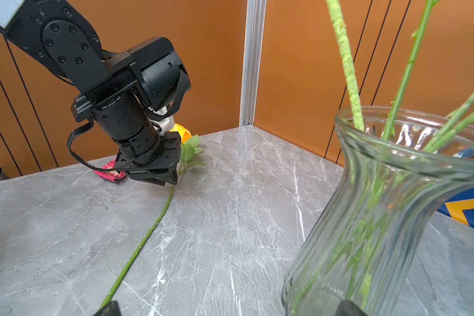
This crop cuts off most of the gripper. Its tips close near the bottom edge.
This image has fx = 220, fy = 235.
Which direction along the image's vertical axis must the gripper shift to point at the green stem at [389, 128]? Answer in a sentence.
Shift up, then it points at the green stem at [389, 128].
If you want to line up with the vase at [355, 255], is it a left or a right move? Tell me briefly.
Right, no doubt.
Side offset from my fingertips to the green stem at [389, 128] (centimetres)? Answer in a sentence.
That's 13.1 cm right.
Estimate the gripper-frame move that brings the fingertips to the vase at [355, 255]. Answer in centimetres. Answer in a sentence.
The TCP reaches the vase at [355, 255] after a tool-frame translation of 10.1 cm right, 3.4 cm down and 6.6 cm forward.
